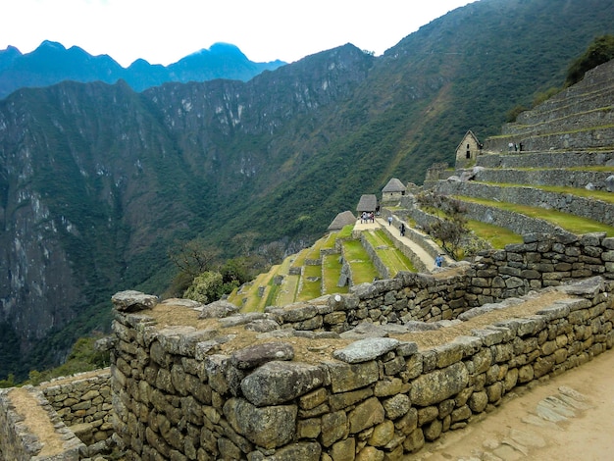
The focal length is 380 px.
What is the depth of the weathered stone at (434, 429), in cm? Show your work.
Opposite edges: (433, 420), (433, 441)
True size ≈ 20.0 cm
Size in the image = 441 - 420 = 21 px
Distance = focal length · true size / size in the image = 380 · 20.0 / 21 = 361.9 cm
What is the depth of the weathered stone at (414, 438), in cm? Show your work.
Opposite edges: (416, 428), (416, 451)
True size ≈ 22.4 cm
Size in the image = 451 - 428 = 23 px
Distance = focal length · true size / size in the image = 380 · 22.4 / 23 = 370.1 cm
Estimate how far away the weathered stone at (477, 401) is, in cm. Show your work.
Opposite edges: (479, 391), (479, 412)
True size ≈ 23.4 cm
Size in the image = 412 - 391 = 21 px
Distance = focal length · true size / size in the image = 380 · 23.4 / 21 = 423.4 cm
